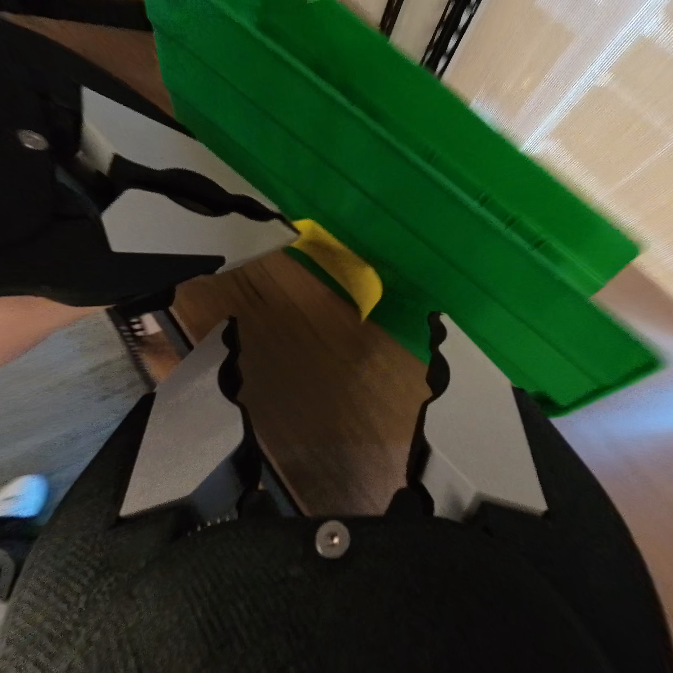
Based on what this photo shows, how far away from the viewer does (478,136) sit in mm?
184

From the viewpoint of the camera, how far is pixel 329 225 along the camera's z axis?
165 millimetres

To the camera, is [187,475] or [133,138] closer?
[187,475]

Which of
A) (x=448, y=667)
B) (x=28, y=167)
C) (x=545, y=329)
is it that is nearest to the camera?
(x=448, y=667)

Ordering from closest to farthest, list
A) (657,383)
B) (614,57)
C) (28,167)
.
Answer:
1. (28,167)
2. (657,383)
3. (614,57)

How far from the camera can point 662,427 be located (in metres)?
0.28

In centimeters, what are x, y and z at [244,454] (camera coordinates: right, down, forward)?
(-2.3, 2.9, 7.1)

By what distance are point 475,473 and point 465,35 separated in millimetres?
700

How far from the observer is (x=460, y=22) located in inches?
18.82

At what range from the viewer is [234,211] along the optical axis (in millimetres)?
146

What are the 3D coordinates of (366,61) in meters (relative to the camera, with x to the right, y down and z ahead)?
(0.019, -0.176, 0.187)

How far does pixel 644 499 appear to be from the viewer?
22.1 centimetres

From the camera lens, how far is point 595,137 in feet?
1.40

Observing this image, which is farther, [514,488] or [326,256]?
[326,256]

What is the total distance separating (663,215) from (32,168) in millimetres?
652

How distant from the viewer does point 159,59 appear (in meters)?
0.15

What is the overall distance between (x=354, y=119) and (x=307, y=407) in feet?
0.45

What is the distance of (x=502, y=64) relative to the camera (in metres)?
0.47

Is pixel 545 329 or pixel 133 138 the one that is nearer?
pixel 133 138

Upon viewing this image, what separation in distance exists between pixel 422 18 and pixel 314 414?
0.71 meters

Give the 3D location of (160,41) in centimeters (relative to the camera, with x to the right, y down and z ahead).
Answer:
(-8.6, -14.4, 14.3)

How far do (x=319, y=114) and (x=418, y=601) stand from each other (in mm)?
159
